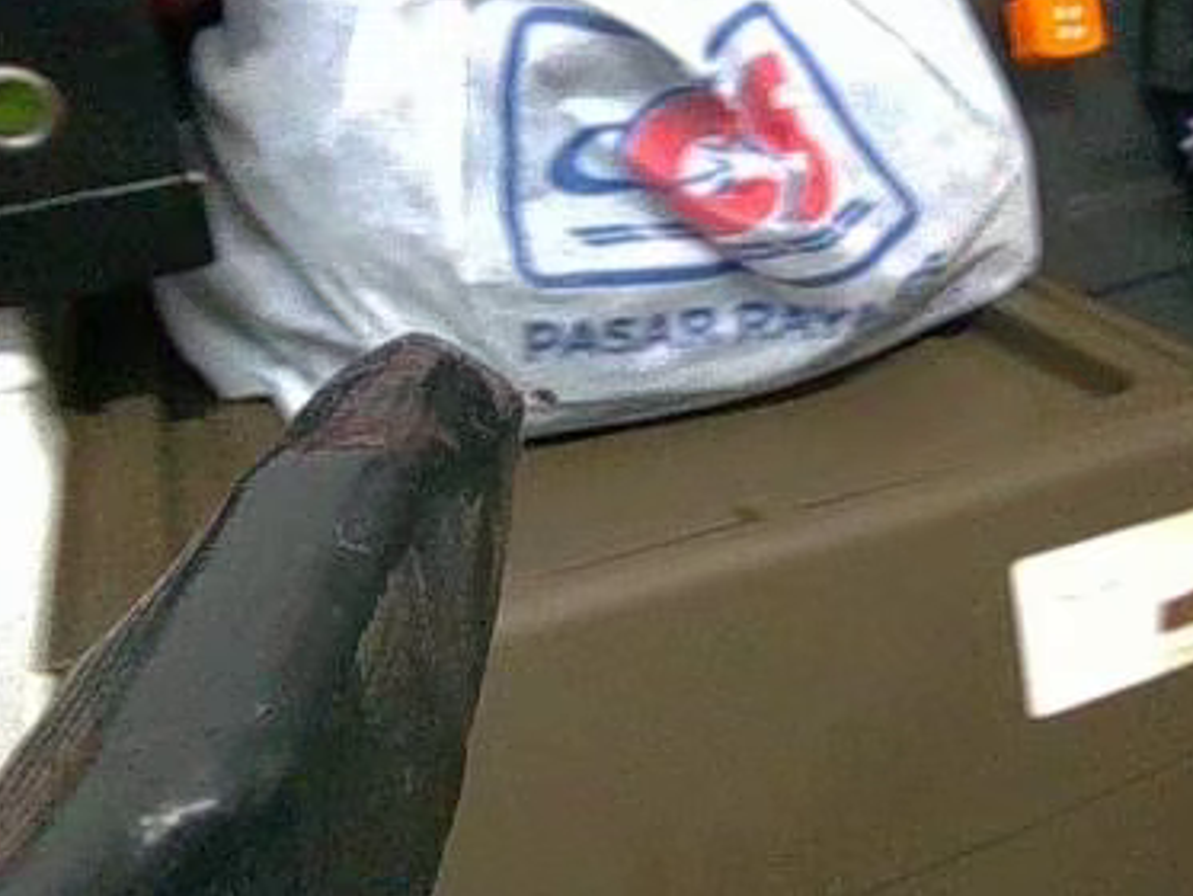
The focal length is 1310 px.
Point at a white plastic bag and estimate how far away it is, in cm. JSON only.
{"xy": [634, 116], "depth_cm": 43.4}
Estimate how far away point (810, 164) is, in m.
0.44
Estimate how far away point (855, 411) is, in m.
0.47
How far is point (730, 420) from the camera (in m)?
0.46
